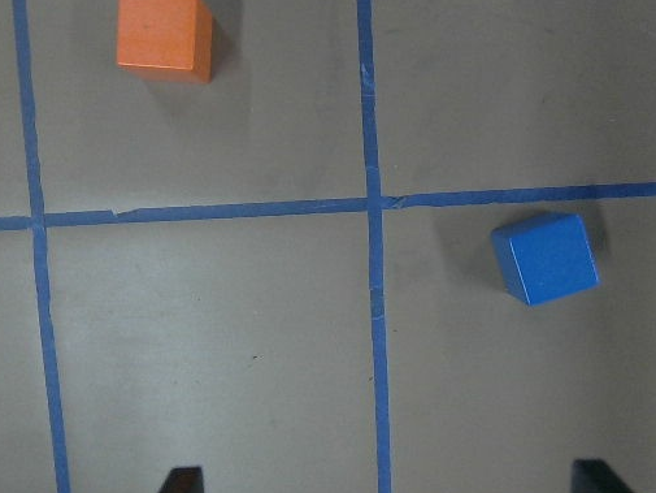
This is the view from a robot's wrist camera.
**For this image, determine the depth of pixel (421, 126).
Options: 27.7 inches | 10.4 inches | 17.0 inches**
17.0 inches

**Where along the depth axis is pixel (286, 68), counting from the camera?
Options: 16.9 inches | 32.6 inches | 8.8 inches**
16.9 inches

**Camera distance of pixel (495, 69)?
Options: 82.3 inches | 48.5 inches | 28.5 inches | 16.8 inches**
16.8 inches

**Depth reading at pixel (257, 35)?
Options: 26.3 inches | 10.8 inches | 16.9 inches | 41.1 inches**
16.9 inches

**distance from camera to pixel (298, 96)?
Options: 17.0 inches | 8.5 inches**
17.0 inches

